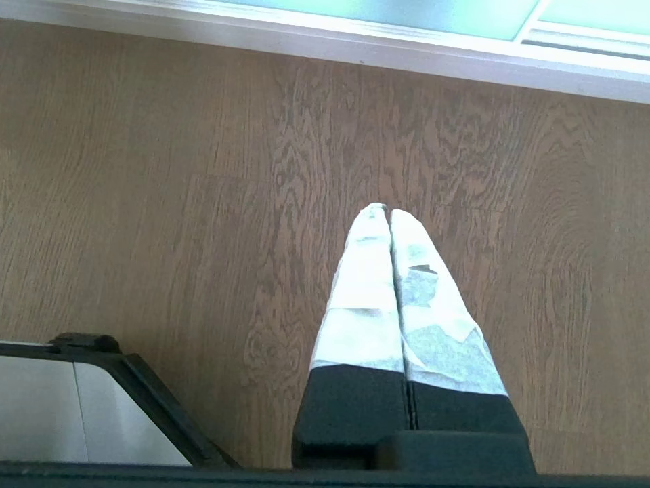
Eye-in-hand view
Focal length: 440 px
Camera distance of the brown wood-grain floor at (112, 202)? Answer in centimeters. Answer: ~70.1cm
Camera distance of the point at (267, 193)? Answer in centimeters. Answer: ~70.3cm
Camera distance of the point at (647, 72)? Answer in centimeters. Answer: ~65.4cm
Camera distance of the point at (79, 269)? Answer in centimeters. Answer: ~68.5cm
